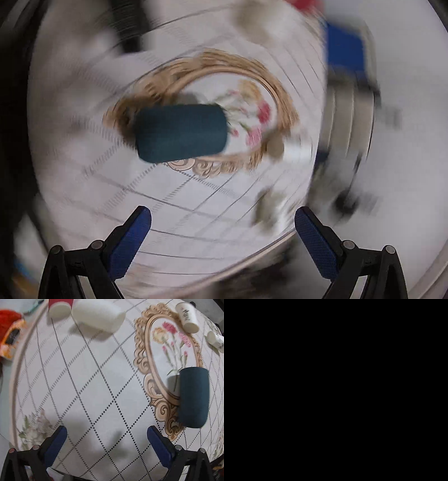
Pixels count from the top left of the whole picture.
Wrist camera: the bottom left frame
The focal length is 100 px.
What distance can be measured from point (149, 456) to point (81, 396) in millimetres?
189

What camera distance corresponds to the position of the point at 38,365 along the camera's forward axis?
7.50 inches

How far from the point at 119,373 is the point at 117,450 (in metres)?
0.15

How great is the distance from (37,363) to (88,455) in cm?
24.3

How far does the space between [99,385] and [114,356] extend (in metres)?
0.06

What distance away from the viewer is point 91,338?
7.67 inches

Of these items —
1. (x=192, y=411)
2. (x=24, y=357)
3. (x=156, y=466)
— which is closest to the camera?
(x=192, y=411)

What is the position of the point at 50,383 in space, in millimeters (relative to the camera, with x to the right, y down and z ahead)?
(-131, -16, 185)

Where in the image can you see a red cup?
(61, 302)

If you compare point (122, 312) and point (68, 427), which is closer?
point (122, 312)

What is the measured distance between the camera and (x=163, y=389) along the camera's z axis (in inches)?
7.22

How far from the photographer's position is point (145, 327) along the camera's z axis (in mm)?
198

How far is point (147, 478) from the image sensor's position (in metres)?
0.16

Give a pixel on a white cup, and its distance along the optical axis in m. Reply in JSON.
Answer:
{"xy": [97, 314], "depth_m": 0.144}

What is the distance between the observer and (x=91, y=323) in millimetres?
164

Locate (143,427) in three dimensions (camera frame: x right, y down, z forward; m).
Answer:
(0.060, 0.071, 0.175)

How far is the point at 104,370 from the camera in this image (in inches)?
7.37

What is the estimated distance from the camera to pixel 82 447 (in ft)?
0.56

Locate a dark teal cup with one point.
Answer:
(193,397)

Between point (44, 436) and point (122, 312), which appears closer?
point (122, 312)
